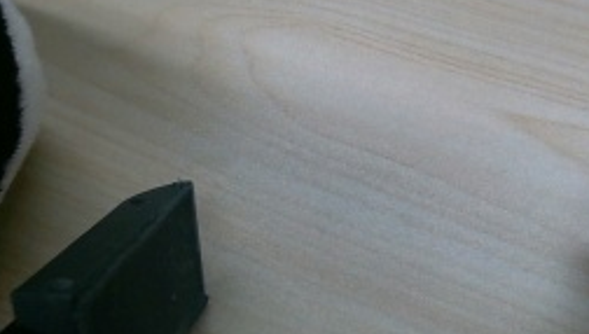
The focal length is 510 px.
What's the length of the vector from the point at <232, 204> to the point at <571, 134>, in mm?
79

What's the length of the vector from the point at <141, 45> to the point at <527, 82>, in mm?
100

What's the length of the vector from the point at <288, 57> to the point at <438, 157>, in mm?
47

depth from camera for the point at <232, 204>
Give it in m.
0.114

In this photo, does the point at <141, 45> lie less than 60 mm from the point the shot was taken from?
no

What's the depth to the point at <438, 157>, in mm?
113

